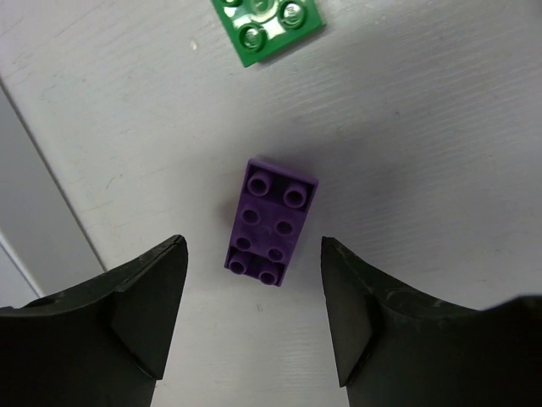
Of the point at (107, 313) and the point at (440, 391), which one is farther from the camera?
The point at (107, 313).
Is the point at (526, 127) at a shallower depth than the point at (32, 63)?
Yes.
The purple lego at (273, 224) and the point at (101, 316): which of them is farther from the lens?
The purple lego at (273, 224).
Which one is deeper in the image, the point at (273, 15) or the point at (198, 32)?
The point at (198, 32).
